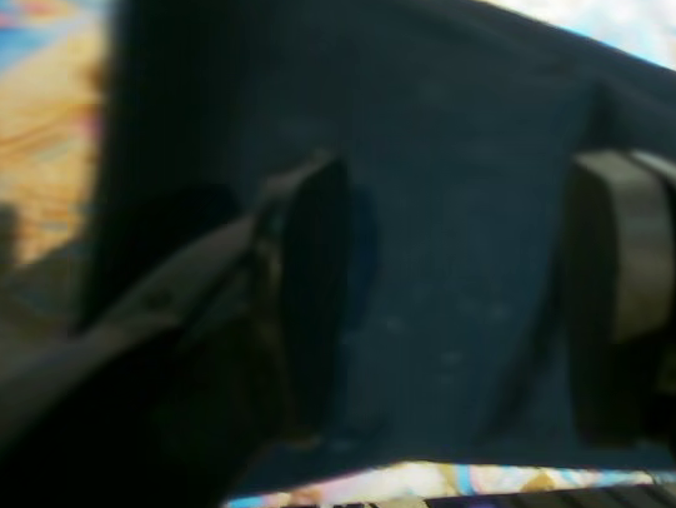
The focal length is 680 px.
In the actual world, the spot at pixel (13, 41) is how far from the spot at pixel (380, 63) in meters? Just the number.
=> 0.104
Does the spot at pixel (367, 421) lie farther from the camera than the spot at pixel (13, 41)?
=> yes
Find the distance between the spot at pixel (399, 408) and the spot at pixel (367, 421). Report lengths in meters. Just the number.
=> 0.012
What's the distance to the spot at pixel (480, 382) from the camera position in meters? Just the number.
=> 0.250
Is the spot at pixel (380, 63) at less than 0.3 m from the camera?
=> yes
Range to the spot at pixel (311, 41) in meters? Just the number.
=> 0.219
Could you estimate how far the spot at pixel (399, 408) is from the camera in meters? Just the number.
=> 0.246
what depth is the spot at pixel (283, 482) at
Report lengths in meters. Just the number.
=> 0.242
